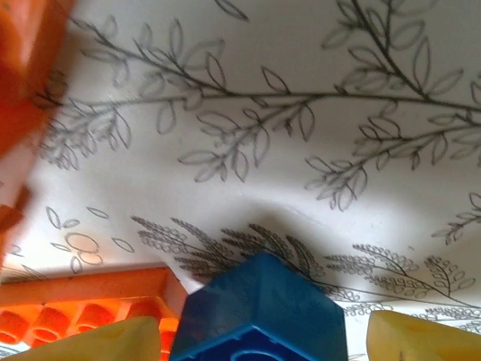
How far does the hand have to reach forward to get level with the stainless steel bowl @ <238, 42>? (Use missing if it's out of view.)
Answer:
missing
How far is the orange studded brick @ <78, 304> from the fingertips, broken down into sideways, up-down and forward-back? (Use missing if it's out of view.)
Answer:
53 mm to the left, 1 mm up and 8 mm forward from the fingertips.
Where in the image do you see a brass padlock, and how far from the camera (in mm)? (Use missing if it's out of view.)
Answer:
missing
